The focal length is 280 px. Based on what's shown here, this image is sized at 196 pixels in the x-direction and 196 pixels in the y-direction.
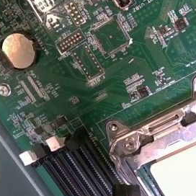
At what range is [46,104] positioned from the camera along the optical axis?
0.17m

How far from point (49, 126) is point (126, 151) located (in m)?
0.05

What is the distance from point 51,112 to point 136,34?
69mm

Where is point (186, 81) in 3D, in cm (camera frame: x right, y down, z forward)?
(4.8, -0.9, 15.3)

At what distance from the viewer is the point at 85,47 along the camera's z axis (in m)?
0.16

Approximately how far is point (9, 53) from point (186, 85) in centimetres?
10.0

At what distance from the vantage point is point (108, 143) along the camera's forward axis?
17.3 centimetres

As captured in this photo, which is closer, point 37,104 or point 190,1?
point 190,1

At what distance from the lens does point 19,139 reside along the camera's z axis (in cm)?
18.5

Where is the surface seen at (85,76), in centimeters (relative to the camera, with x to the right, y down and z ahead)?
(-0.7, -1.2, 16.3)

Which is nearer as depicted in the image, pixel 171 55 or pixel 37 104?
pixel 171 55

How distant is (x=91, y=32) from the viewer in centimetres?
15.5

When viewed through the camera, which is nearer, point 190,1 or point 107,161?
point 190,1

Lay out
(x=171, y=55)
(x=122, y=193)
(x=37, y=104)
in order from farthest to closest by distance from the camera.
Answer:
(x=37, y=104)
(x=171, y=55)
(x=122, y=193)

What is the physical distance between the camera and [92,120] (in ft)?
0.56

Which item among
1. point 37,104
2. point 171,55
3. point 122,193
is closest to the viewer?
point 122,193

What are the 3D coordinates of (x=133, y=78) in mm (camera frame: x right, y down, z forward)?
(20, -11, 158)

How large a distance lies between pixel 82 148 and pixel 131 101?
42 millimetres

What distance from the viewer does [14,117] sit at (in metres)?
0.18

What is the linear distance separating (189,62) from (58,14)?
0.07m

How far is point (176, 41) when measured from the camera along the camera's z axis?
0.15 m

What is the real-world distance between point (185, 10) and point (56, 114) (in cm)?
9.4

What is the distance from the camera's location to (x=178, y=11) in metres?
0.14
